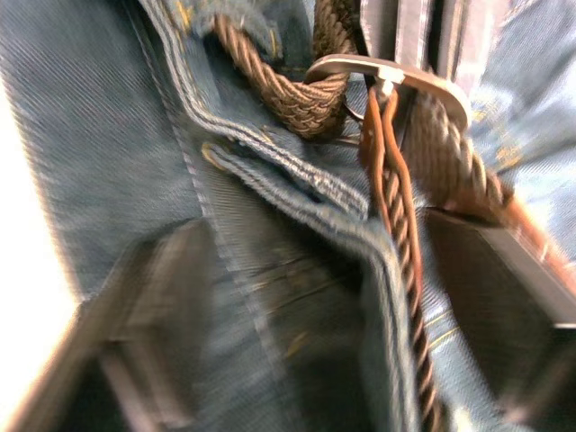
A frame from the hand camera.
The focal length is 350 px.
The range from the camera to the spot at x=238, y=126 is 9.7cm.
The camera is separated from the spot at x=151, y=114 by 10.3cm.
From where the picture was taken, the spot at x=279, y=373 is about 9.4cm away.
Measured in 3D, the distance from the spot at x=125, y=55 to the spot at x=188, y=164 is 3.6cm.
